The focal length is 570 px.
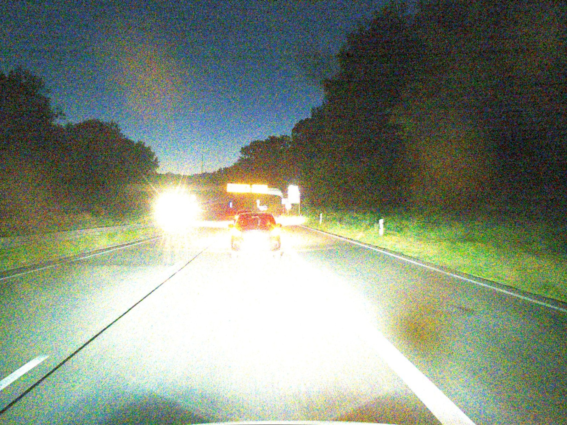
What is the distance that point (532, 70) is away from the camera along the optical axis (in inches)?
609

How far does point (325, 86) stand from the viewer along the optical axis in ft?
130

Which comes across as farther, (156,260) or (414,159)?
(414,159)

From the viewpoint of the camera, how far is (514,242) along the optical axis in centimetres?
1830

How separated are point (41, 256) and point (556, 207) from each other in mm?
16024

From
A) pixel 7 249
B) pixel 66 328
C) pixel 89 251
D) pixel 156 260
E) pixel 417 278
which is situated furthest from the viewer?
pixel 89 251

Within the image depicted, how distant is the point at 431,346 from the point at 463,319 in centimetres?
188

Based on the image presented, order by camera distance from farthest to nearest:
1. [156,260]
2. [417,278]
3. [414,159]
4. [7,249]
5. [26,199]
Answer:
[26,199]
[414,159]
[156,260]
[7,249]
[417,278]

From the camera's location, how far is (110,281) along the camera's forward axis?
12730 mm

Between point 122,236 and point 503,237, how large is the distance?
18.7 meters

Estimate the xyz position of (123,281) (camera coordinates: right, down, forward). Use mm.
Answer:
(-3627, 1481, 12866)

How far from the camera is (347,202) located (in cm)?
5517

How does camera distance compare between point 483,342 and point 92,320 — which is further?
point 92,320

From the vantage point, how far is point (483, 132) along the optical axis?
21328 mm

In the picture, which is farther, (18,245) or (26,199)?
(26,199)

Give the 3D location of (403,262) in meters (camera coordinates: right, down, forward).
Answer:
(3.61, 1.44, 17.27)

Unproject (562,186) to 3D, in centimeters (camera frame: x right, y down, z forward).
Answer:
(755, -67, 1568)

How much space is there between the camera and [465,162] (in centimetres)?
2488

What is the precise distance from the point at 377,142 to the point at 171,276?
27.6m

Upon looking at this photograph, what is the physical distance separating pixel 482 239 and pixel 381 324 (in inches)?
500

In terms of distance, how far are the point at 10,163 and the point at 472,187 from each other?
52801 millimetres

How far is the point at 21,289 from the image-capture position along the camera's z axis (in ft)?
37.4

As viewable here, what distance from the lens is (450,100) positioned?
953 inches
